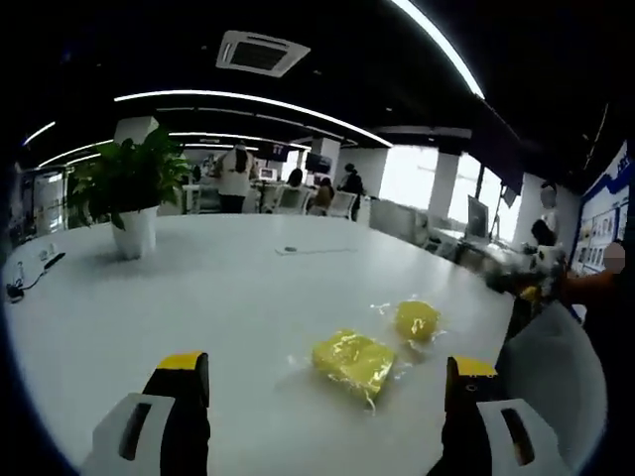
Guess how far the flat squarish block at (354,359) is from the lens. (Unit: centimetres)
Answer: 21.5
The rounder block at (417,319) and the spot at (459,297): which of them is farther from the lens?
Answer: spot at (459,297)
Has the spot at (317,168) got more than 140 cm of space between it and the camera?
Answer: yes
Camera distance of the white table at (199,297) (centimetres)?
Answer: 30.9
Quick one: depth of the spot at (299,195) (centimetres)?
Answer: 254.7
